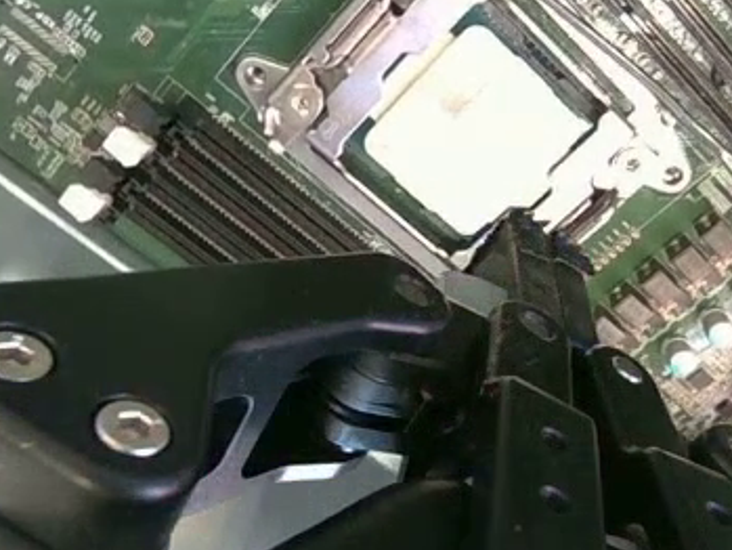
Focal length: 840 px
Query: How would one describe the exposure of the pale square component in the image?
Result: Overexposed, with washed-out detail
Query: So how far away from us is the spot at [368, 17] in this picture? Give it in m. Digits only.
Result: 0.195
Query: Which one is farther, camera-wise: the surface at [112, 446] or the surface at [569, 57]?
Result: surface at [569, 57]
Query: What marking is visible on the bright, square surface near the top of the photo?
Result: A faint brownish smudge
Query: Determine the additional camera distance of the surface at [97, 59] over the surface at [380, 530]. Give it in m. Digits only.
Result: 0.139
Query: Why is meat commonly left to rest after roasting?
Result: Resting allows the juices to redistribute, so that less liquid is lost when the meat is carved.
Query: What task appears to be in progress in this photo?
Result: A robotic gripper appears to be working at the processor socket of a computer motherboard.
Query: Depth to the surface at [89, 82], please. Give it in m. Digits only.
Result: 0.219
